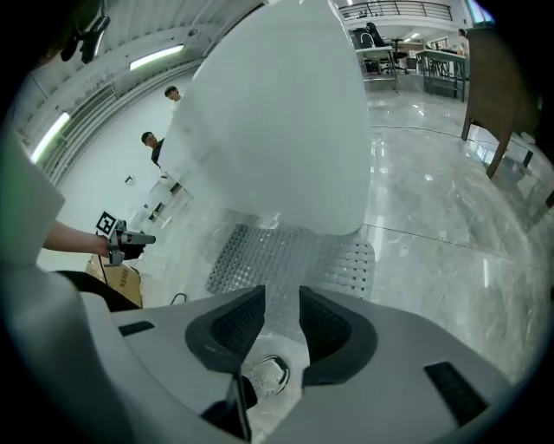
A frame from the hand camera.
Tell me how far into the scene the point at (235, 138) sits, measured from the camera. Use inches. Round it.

12

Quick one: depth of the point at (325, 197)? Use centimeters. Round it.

33

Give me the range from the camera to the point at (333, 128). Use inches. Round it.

7

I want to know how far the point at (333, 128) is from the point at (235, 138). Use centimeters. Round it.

24

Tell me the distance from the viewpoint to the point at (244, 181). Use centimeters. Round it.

46

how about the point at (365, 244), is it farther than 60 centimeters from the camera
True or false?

False

